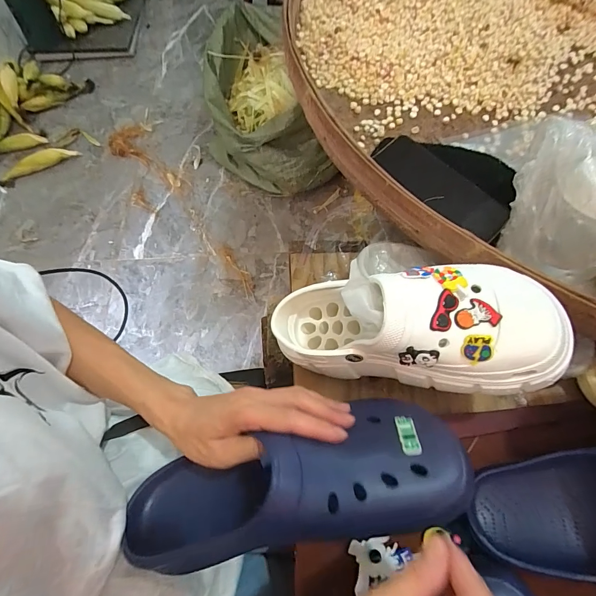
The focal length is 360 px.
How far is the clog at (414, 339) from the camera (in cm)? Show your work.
Edge pixels: (271, 330), (573, 330)
Real span ≈ 26.6 cm
Span in the image = 573 − 271 = 302 px
Distance from the camera = focal length × real span / span in the image = 360 × 26.6 / 302 = 31.7 cm
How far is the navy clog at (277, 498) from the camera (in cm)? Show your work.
Edge pixels: (126, 516), (466, 452)
Real span ≈ 27.4 cm
Span in the image = √((466 − 126)² + (516 − 452)²) = 346 px
Distance from the camera = focal length × real span / span in the image = 360 × 27.4 / 346 = 28.5 cm
